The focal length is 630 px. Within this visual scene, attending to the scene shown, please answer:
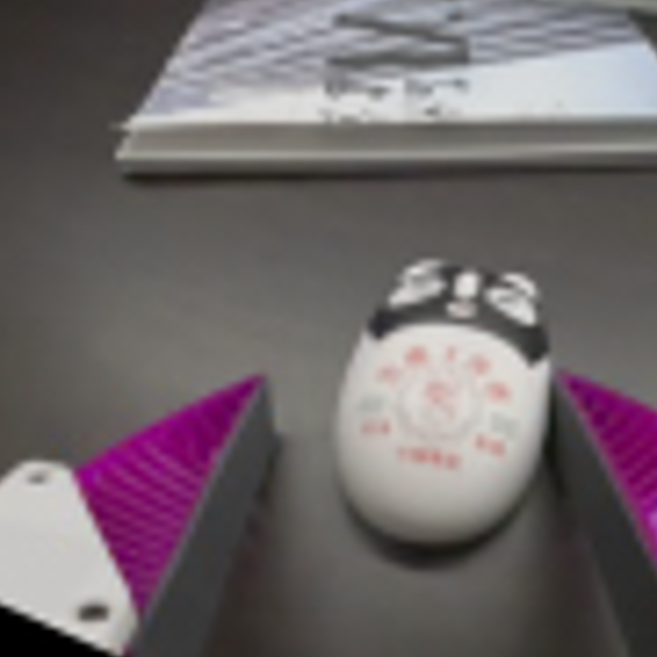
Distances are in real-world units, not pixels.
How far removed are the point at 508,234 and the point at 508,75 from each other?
114 millimetres

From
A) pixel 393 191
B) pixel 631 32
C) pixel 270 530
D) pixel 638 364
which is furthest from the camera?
pixel 631 32

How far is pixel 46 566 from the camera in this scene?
87 mm

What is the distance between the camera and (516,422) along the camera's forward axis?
0.511 ft

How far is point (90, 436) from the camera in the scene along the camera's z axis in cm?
21.4

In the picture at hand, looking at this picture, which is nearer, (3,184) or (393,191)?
(393,191)

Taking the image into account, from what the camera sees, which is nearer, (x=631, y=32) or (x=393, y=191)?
(x=393, y=191)

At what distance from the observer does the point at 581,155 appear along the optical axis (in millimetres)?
275

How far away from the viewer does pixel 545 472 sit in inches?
7.54

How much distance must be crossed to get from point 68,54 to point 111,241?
22.9 centimetres

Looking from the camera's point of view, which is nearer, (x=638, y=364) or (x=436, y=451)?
(x=436, y=451)

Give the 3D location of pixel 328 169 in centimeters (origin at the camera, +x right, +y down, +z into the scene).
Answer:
(0.0, -7.5, 29.6)

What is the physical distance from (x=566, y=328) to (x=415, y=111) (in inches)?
5.43

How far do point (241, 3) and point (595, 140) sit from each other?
0.902 ft

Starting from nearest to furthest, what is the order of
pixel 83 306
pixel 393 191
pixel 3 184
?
pixel 83 306
pixel 393 191
pixel 3 184

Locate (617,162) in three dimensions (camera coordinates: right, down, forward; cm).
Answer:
(14.0, -7.5, 27.7)

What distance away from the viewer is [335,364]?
22.8 centimetres

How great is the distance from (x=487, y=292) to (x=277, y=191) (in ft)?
0.479

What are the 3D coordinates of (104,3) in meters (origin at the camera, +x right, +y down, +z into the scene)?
(-0.202, -0.264, 0.469)

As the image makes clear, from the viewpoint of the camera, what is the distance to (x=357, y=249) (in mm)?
265

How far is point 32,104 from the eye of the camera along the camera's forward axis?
36.8 centimetres

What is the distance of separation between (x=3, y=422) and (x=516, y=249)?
21.8 cm

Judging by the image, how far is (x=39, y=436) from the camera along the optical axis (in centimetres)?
21.5
